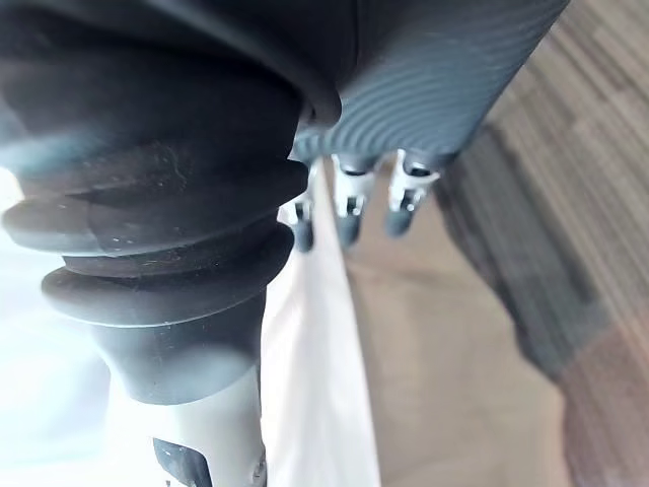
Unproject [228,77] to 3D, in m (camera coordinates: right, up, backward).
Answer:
(-0.013, 0.027, -0.046)

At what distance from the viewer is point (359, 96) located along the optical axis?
0.073 meters

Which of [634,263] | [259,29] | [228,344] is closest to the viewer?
[259,29]

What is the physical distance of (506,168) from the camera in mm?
632

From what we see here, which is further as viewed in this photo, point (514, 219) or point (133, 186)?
point (514, 219)

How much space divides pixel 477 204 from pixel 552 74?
270 mm

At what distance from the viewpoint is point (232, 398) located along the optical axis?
0.229ft

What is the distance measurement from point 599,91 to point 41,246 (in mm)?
760

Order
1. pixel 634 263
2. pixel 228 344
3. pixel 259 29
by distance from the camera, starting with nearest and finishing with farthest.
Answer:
pixel 259 29 → pixel 228 344 → pixel 634 263

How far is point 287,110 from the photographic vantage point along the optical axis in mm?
56

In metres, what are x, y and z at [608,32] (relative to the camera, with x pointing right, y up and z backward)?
(0.504, 0.385, -0.508)

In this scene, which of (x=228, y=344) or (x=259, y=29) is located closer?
(x=259, y=29)

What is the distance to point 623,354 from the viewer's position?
45.8 centimetres

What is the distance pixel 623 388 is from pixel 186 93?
0.669m

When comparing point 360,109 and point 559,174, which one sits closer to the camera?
point 360,109

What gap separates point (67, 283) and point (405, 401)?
355mm

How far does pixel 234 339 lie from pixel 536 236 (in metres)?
0.670

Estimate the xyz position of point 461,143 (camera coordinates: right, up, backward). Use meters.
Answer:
(0.051, 0.039, -0.107)

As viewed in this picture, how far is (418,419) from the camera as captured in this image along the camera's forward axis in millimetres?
335

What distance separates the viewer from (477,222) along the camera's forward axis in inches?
26.41

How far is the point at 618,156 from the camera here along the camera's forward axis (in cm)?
49.0

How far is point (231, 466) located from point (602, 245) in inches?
25.55

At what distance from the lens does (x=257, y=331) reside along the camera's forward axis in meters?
0.072
